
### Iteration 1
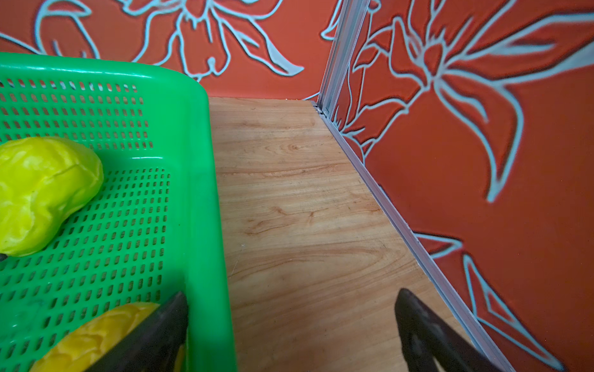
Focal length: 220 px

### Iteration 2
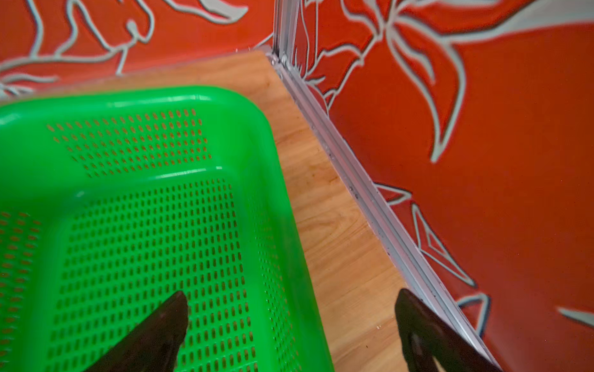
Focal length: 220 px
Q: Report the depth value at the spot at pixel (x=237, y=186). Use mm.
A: About 270 mm.
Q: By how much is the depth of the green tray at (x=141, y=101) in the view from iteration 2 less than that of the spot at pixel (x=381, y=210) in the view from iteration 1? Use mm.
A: 87 mm.
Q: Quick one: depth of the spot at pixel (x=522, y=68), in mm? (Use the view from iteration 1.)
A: About 203 mm.
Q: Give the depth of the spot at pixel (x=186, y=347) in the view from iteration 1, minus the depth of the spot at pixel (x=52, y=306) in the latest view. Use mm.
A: -100 mm.
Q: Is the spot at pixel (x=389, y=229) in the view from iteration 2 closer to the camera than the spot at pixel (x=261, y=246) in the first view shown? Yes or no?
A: No.
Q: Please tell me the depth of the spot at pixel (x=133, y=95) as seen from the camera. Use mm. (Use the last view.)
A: About 205 mm.
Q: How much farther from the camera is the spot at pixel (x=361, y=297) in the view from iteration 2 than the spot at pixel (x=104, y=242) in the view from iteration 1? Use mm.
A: 55 mm.
